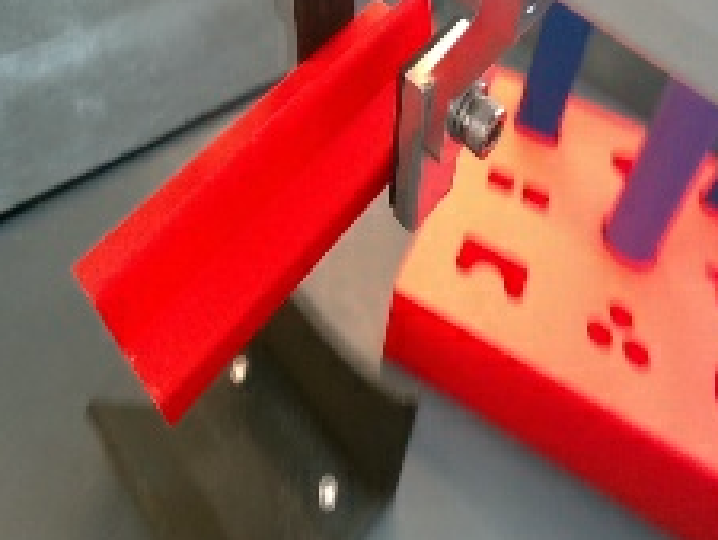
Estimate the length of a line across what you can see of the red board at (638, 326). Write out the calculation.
Real span ≈ 18.5 cm
Endpoints: (557, 458), (709, 214)
Apparent span = √((709 - 557)² + (458 - 214)²) = 287 px
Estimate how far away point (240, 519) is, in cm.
24.7
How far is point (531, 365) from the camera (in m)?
0.26
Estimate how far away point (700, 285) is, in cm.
30.8
